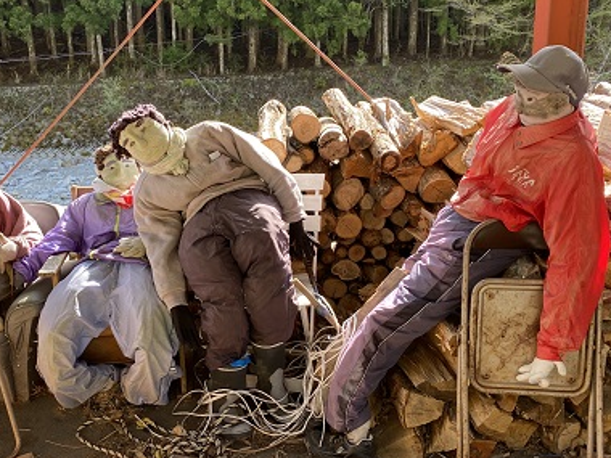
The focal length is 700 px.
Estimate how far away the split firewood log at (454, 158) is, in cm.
407.4
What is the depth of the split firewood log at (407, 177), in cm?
421.1
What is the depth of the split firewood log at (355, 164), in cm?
424.6
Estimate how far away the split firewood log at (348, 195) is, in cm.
427.0
